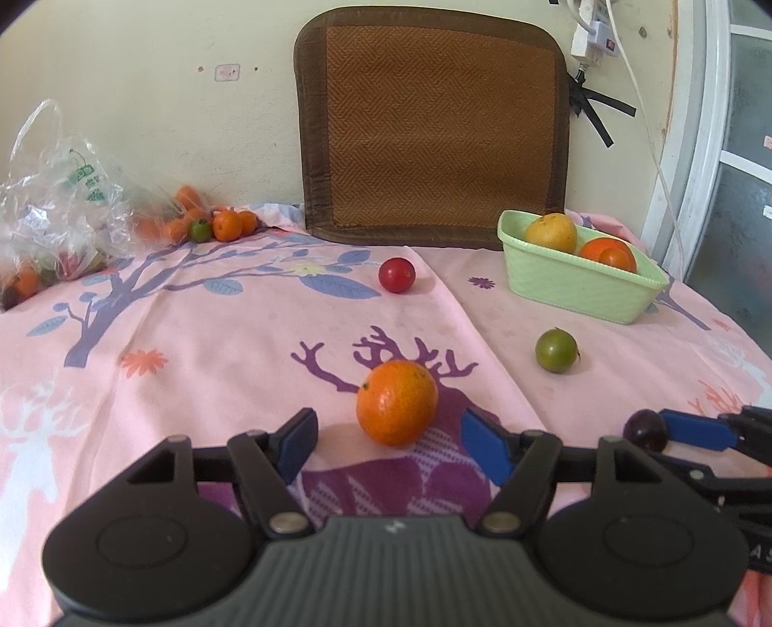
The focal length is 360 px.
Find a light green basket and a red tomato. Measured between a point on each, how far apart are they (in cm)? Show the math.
Light green basket: at (553, 277), depth ≈ 28.6 cm
Red tomato: at (398, 273), depth ≈ 28.2 cm
Difference in the image plane ≈ 13.4 cm
Depth difference = 28.6 - 28.2 = 0.4 cm
Distance = √(difference in the image plane² + depth difference²) = √(13.4² + 0.4²) = 13.4 cm
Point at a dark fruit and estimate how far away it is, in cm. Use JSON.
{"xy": [644, 427], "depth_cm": 15.6}
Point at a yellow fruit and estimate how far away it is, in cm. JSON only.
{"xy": [553, 231], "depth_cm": 35.5}
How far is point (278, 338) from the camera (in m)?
0.225
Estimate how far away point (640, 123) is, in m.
0.457
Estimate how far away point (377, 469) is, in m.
0.151
